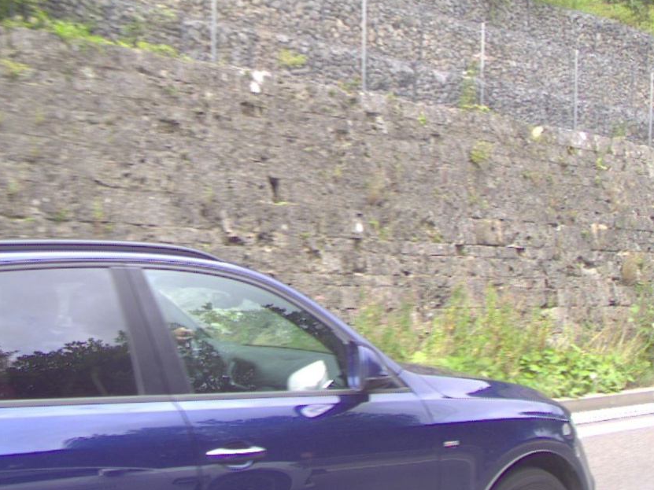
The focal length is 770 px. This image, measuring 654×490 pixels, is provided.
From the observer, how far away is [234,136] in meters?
8.84

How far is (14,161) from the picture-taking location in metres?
7.05

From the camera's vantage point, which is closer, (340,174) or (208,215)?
(208,215)

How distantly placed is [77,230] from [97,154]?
86 cm

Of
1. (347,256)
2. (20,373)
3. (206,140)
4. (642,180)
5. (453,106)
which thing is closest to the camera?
(20,373)

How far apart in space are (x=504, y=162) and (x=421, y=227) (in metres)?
2.24

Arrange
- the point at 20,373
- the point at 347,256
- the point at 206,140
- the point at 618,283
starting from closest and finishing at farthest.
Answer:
the point at 20,373, the point at 206,140, the point at 347,256, the point at 618,283

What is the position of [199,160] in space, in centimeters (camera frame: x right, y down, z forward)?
(-140, -89, 842)

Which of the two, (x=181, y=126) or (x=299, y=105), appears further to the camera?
(x=299, y=105)

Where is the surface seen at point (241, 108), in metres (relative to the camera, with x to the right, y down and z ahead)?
(-1.02, -1.53, 9.12)

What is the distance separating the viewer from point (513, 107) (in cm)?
1386

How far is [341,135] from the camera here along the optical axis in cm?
1003

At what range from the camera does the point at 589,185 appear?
13.4m

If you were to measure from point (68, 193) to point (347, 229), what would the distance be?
3562 millimetres

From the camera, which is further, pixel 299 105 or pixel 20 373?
pixel 299 105

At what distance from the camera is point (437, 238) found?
10.7 metres

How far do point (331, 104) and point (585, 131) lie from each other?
18.6 feet

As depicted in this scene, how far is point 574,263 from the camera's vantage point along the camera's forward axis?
41.2 ft

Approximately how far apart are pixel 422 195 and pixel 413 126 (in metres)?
0.96

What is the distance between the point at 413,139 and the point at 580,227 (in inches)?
138

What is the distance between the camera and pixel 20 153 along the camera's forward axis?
706 centimetres

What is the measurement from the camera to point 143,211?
307 inches

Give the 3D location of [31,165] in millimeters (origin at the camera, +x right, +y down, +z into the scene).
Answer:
(-2834, -746, 7145)
